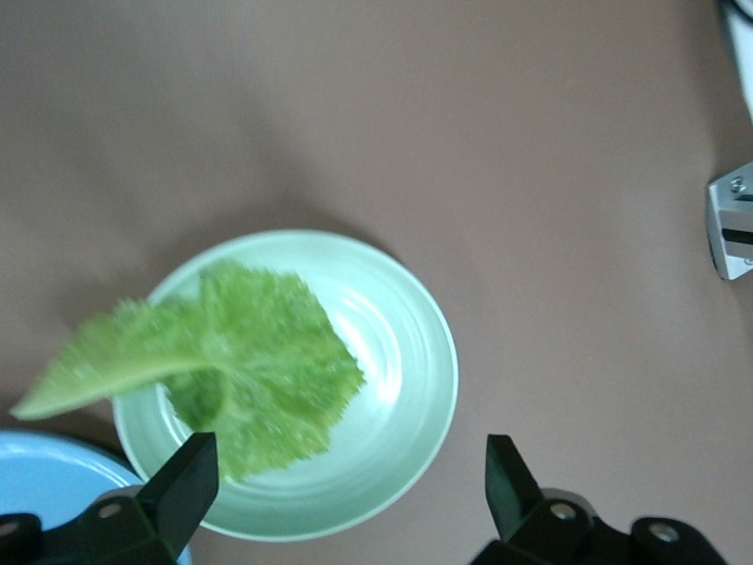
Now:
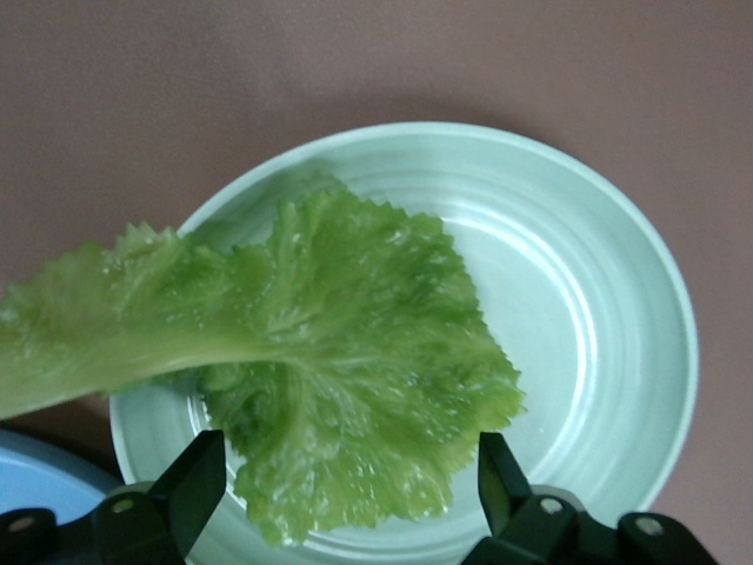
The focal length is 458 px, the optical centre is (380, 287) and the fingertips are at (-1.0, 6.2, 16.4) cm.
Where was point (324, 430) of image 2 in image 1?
[244, 405]
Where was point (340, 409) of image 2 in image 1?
[252, 392]
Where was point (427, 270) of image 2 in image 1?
[296, 307]
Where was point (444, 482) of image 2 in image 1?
[323, 432]
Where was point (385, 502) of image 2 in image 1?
[289, 449]
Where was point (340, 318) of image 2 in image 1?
[246, 339]
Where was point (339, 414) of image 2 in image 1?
[252, 395]
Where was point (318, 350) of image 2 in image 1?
[235, 359]
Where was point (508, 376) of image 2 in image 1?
[352, 362]
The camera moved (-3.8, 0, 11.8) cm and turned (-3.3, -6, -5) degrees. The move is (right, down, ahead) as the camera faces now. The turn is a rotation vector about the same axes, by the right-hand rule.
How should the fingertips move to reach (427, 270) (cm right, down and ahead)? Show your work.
Match in image 1: (296, 307)
Lens distortion: small
Corrected for the turn = (296, 307) rotated by (3.3, 6, 5) degrees = (345, 275)
Shift in x = 345 - 427 = -82 px
Pixels from centre = 345 - 380 = -35 px
Depth = (focal length · move right - pixels from centre · move ahead) / shift = (458 · (-3.8) - (-35) · 11.8) / (-82) = (-1740.4 - (-413)) / (-82) = -1327.4 / (-82) = 16.2 cm
Right of the camera = (x - centre x) · depth / focal length = (427 - 380) · 16.2 / 458 = 1.7 cm
Down from the camera = (y - centre y) · depth / focal length = (270 - 287) · 16.2 / 458 = -0.6 cm
Offset = (right, down, depth) - fingertips = (1.7, -0.6, 16.2) - (-1.0, 6.2, 16.4) = (2.7, -6.8, -0.2) cm
Is that point where the fingertips would close? no
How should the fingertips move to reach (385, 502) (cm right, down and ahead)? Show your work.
Match in image 1: (289, 449)
Lens distortion: small
Corrected for the turn = (289, 449) rotated by (3.3, 6, 5) degrees = (327, 411)
Shift in y = 411 - 502 = -91 px
Pixels from centre = 411 - 287 = 124 px
Depth = (focal length · move down - pixels from centre · move ahead) / shift = (458 · 0 - 124 · 11.8) / (-91) = (0 - 1463.2) / (-91) = -1463.2 / (-91) = 16.1 cm
Right of the camera = (x - centre x) · depth / focal length = (385 - 380) · 16.1 / 458 = 0.2 cm
Down from the camera = (y - centre y) · depth / focal length = (502 - 287) · 16.1 / 458 = 7.6 cm
Offset = (right, down, depth) - fingertips = (0.2, 7.6, 16.1) - (-1.0, 6.2, 16.4) = (1.2, 1.4, -0.3) cm
Is that point where the fingertips would close? maybe
